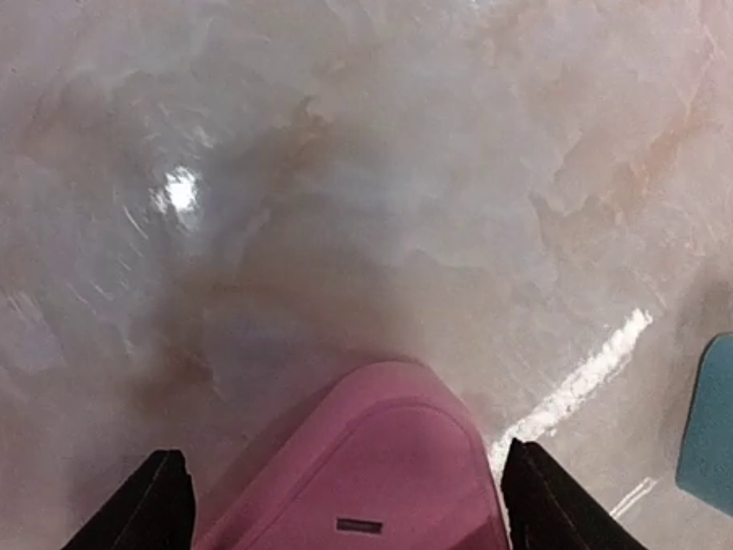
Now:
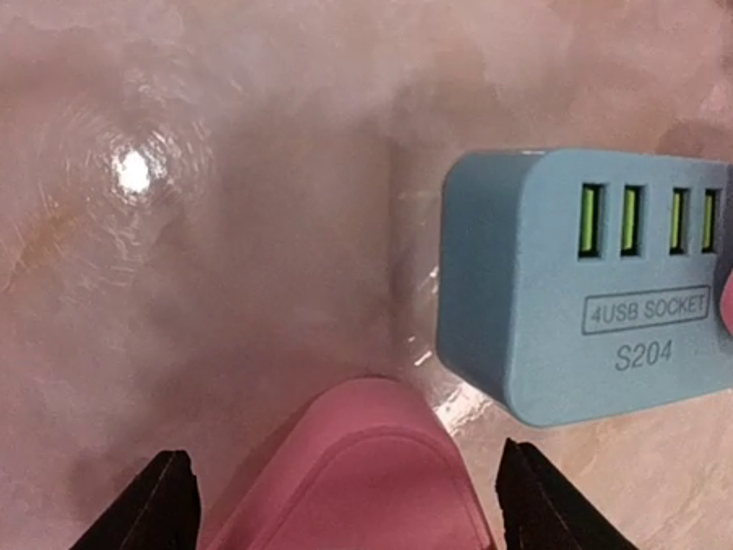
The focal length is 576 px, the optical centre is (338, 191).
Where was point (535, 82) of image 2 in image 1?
out of view
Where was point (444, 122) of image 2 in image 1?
[711, 320]
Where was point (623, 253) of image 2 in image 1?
out of view
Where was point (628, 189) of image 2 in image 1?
out of view
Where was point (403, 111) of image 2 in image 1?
[691, 313]
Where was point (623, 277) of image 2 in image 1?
out of view
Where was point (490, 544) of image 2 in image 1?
on the gripper
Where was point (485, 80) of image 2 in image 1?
out of view
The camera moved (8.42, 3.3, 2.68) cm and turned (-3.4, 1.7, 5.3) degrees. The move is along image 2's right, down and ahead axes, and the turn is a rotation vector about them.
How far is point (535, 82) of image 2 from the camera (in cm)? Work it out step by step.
Match in image 1: out of view, so can't triangulate
Depth ≈ 12.2 cm
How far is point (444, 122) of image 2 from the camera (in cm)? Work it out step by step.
Match in image 1: (711, 320)
Lens distortion: too large to triangulate
Depth ≈ 11.7 cm
